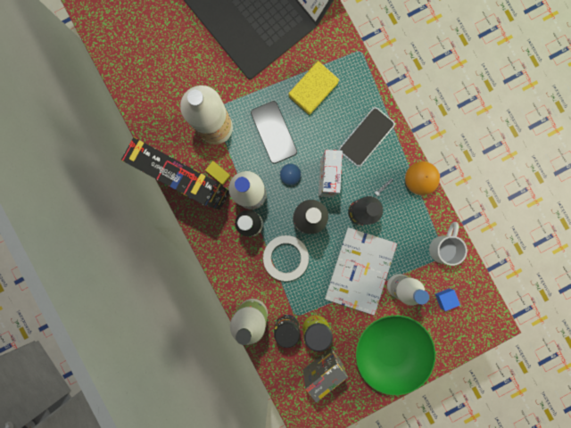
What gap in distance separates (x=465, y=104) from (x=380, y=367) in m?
1.37

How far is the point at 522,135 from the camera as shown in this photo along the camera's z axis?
2.30 m

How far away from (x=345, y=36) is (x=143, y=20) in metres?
0.52

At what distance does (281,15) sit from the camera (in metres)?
1.39

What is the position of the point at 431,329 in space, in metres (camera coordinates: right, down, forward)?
(0.366, 0.290, 1.373)

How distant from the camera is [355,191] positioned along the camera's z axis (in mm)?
1383

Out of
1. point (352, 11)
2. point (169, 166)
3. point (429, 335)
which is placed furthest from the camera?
point (352, 11)

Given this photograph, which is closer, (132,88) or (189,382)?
(189,382)

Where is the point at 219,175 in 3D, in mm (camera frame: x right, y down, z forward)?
(-166, -97, 1364)

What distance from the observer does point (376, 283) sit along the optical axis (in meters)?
1.37

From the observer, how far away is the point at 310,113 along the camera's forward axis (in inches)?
54.54

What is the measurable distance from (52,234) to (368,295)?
0.77m

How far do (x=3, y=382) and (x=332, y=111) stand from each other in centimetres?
147.6

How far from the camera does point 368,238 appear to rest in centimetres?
136.9

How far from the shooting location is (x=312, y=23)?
138.4 cm

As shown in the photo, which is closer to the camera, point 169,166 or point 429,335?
point 169,166

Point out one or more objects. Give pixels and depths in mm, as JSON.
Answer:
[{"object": "sponge", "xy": [313, 87], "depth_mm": 1354}, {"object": "can", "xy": [317, 333], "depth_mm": 1251}]

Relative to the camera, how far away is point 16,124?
3.327 ft
